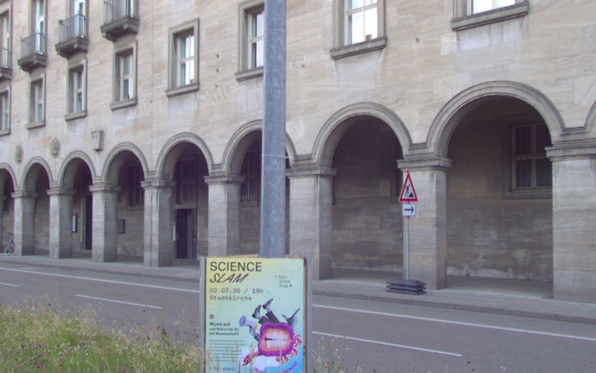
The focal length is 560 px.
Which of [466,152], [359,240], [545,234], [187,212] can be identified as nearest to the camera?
[545,234]

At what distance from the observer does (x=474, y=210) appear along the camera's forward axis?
17.7m

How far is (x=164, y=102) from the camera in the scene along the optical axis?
21350 mm

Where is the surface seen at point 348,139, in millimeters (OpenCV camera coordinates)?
(1743, -1636, 20437)

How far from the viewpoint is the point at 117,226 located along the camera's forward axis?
2403 centimetres

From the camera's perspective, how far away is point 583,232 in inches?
505

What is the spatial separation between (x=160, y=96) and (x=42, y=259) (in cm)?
1117

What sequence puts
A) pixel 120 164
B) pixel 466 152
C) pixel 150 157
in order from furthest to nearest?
pixel 120 164 > pixel 150 157 > pixel 466 152

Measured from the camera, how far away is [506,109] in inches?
685

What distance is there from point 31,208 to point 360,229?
705 inches

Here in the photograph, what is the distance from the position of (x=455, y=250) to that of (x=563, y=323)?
276 inches

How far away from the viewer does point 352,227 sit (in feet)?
66.2

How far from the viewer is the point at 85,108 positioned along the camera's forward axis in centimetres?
2458

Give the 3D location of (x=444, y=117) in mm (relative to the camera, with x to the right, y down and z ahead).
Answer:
(3645, -1687, 14767)

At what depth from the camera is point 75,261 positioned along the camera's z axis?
25.1 meters

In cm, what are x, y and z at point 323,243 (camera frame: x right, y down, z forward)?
(74, 167, 1697)

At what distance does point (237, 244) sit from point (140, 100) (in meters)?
7.38

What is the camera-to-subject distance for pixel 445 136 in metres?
15.1

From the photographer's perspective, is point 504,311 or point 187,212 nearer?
point 504,311

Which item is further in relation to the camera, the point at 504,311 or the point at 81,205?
the point at 81,205

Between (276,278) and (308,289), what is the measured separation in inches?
106

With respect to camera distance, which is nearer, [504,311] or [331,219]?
[504,311]

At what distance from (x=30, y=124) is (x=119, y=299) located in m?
18.7
